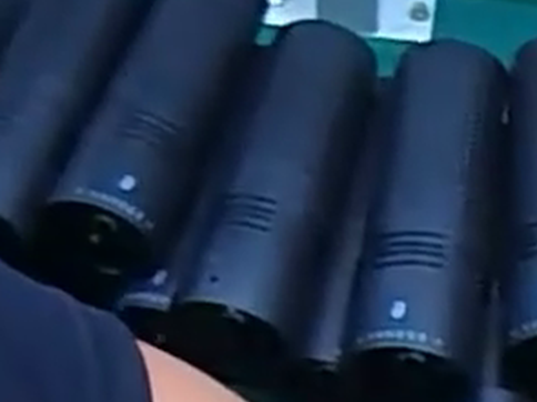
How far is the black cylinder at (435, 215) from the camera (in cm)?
57.0
